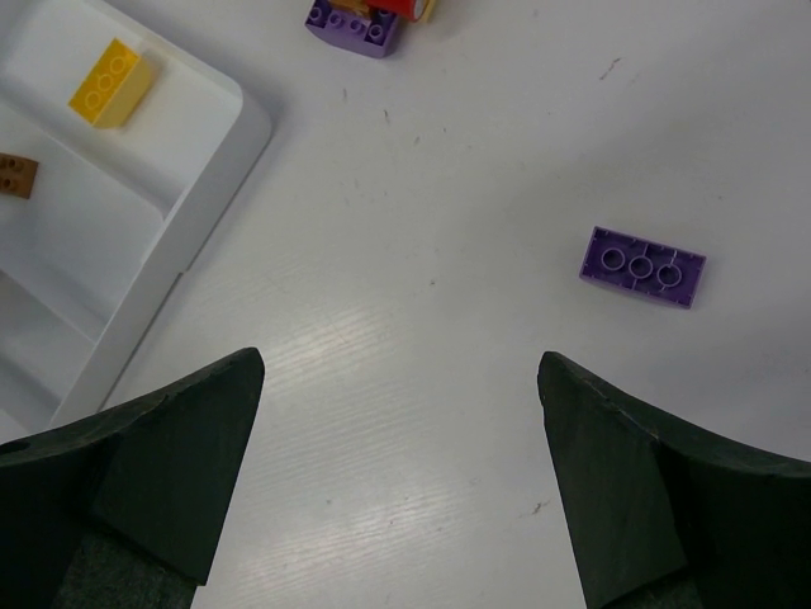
Input: Would 60 mm of travel straight ahead put the fingertips short of the purple lego @ (x=651, y=269)? True or false?
Output: True.
Input: Quick one: in the image, is the purple lego @ (x=651, y=269) right of the yellow brick @ (x=119, y=81) or left of it?
Output: Right.
Input: To get the yellow brick @ (x=119, y=81) to the purple lego @ (x=651, y=269), which way does it have to go in the frame: down or up?
Output: Down.
